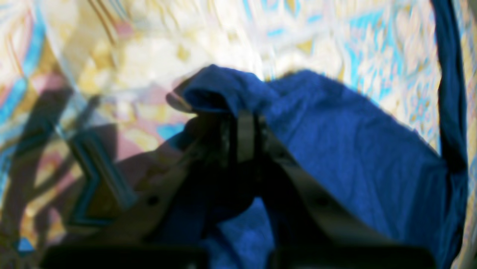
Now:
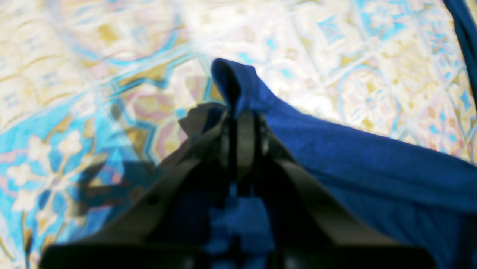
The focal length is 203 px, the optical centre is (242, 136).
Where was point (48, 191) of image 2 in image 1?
out of view
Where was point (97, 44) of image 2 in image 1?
out of view
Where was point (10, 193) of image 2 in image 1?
out of view
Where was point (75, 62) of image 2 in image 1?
out of view
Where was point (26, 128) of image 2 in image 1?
out of view
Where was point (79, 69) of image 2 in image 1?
out of view
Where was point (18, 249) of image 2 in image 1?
out of view
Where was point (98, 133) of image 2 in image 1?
out of view
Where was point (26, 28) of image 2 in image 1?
out of view
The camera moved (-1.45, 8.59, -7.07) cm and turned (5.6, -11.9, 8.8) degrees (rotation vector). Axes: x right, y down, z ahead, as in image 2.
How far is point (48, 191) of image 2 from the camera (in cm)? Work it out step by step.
Match in image 1: out of view, so can't triangulate
Depth by eye ≈ 12.9 cm
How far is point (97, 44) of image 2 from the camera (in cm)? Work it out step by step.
Match in image 1: out of view, so can't triangulate
Depth by eye ≈ 14.6 cm
